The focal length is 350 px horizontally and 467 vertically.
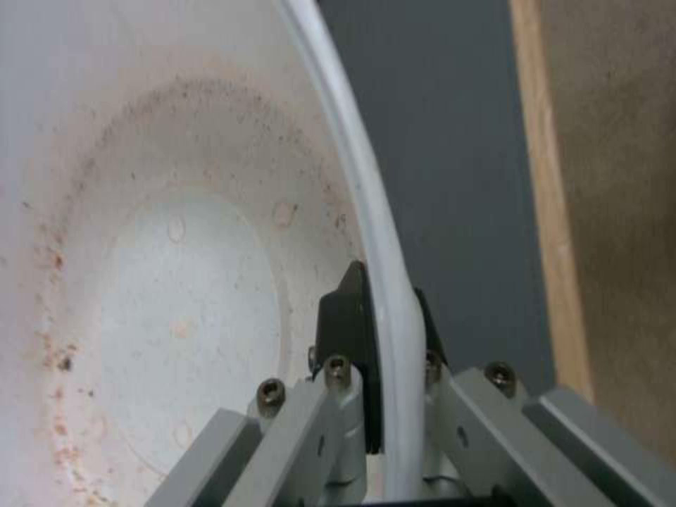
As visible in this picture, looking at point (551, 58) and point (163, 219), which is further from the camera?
point (551, 58)

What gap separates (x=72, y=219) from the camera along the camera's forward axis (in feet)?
0.625

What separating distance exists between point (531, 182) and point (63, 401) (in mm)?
256

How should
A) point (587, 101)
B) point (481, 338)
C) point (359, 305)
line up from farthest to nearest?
point (587, 101), point (481, 338), point (359, 305)

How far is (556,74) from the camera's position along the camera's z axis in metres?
0.869

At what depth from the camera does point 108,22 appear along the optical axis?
0.163m

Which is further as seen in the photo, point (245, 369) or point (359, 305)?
point (245, 369)

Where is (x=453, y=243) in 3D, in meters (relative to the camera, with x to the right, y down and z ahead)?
(0.058, -0.005, 0.173)

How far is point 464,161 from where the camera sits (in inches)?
6.94

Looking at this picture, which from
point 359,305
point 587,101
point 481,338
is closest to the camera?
point 359,305

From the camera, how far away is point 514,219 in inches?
6.32

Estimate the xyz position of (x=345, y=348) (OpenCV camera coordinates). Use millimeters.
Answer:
(2, 20, 101)

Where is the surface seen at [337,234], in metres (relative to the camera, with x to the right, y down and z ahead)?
(0.000, -0.008, 0.161)

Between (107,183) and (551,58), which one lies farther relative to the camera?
(551,58)

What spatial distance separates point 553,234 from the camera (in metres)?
0.156

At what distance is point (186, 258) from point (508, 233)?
0.162 meters

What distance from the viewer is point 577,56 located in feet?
2.767

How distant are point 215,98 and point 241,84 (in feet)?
0.053

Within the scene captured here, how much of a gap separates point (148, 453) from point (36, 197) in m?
0.118

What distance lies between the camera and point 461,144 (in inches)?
7.02

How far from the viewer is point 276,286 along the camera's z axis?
0.561 ft

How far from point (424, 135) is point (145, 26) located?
0.146 metres

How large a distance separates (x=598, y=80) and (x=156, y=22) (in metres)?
0.987
